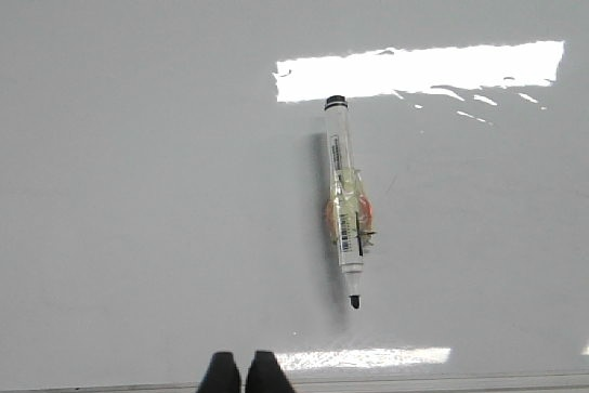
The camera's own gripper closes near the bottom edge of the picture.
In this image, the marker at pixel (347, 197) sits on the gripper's right.
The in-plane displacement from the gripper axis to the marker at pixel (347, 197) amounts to 0.067 meters right and 0.020 meters down.
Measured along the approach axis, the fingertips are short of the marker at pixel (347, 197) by 0.219 meters.
